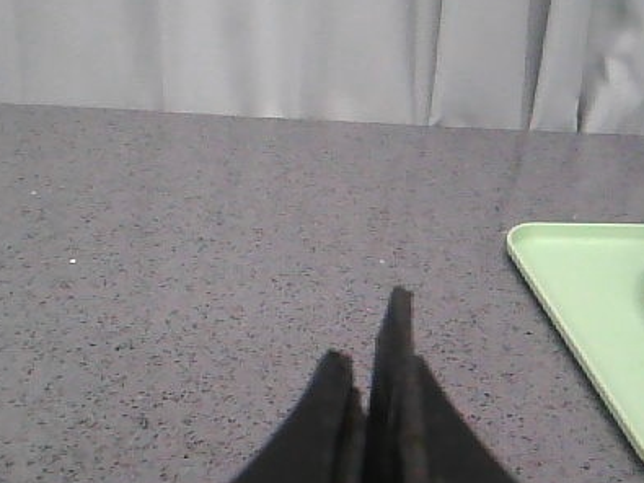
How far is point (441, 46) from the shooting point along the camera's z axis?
76.1 centimetres

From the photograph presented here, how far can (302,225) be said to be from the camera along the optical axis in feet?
1.928

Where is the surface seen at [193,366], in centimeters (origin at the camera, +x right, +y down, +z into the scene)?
(-6.8, 6.6, 43.4)

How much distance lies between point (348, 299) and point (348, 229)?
96 millimetres

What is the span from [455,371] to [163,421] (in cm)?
15.9

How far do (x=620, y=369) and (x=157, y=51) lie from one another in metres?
0.500

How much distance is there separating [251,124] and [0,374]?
396 mm

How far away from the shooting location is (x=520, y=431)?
0.405 meters

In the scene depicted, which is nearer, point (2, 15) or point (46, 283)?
point (46, 283)

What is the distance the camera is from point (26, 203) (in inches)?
22.94

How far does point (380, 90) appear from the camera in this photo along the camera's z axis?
78.3 centimetres

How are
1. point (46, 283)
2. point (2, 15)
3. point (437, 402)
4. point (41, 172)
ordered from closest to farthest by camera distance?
point (437, 402), point (46, 283), point (41, 172), point (2, 15)

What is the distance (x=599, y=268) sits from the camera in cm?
55.8

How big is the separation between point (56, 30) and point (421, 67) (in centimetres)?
33.4

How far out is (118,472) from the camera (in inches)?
14.37

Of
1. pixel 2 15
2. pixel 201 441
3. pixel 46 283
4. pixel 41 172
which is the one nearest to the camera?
pixel 201 441

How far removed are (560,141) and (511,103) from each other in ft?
0.205

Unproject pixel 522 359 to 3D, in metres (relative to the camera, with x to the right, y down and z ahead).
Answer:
(0.116, 0.069, 0.459)

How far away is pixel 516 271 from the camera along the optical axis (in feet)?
1.806

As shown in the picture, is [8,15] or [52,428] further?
[8,15]

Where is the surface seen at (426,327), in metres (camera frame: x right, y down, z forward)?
(0.063, 0.052, 0.481)

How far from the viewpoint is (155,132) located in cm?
72.2

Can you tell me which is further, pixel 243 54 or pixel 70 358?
pixel 243 54
